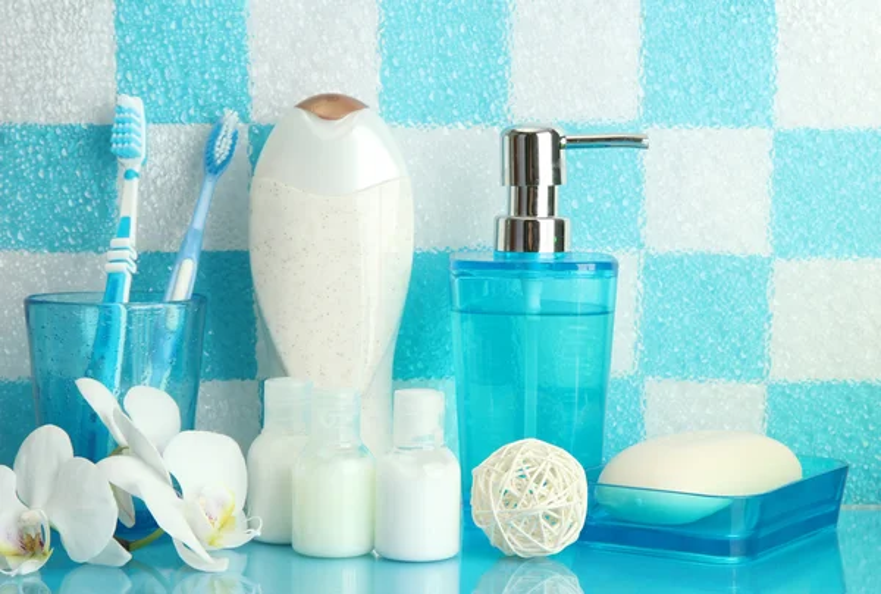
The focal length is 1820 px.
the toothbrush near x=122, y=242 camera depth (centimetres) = 82.3
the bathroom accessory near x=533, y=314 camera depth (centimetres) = 82.5
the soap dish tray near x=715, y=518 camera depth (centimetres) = 76.5
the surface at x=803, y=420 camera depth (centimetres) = 89.0
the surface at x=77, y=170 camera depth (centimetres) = 87.0
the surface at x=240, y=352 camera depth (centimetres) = 88.1
